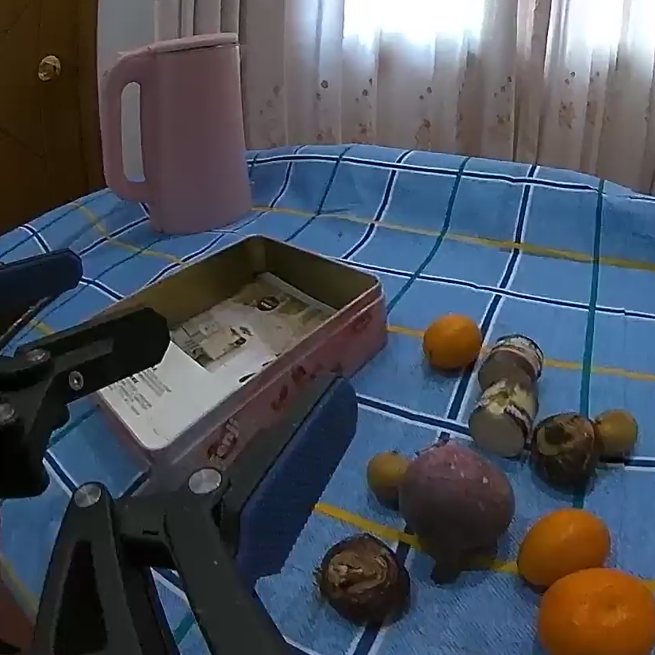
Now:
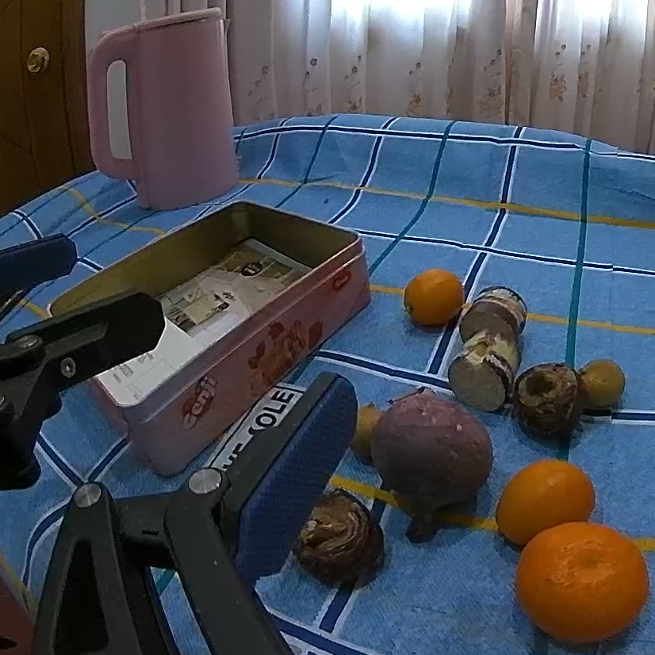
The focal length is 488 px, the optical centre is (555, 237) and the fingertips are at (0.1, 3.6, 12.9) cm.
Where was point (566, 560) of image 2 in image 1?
[587, 604]
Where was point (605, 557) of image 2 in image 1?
[622, 600]
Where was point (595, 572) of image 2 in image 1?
[613, 614]
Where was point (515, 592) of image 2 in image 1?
[536, 632]
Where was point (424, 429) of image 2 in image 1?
[452, 481]
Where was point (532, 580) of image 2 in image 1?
[553, 621]
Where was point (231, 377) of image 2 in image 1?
[255, 419]
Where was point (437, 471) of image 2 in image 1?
[462, 519]
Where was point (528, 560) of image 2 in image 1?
[550, 603]
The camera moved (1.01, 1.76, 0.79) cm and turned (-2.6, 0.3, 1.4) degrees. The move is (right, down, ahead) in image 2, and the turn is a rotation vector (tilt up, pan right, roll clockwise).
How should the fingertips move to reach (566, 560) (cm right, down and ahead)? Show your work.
In image 1: (587, 604)
Lens distortion: too large to triangulate
Depth by eye ≈ 13.7 cm
Right of the camera ≈ 0.4 cm
Down from the camera ≈ 10.8 cm
Offset = (right, down, depth) − fingertips = (0.4, 10.8, 13.7) − (0.1, 3.6, 12.9) = (0.3, 7.2, 0.8) cm
If I closed now, would that point be between the fingertips? no
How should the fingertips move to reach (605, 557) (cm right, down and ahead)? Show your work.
In image 1: (622, 600)
Lens distortion: too large to triangulate
Depth by eye ≈ 13.8 cm
Right of the camera ≈ 1.7 cm
Down from the camera ≈ 10.7 cm
Offset = (right, down, depth) − fingertips = (1.7, 10.7, 13.8) − (0.1, 3.6, 12.9) = (1.6, 7.1, 0.9) cm
If I closed now, would that point be between the fingertips? no
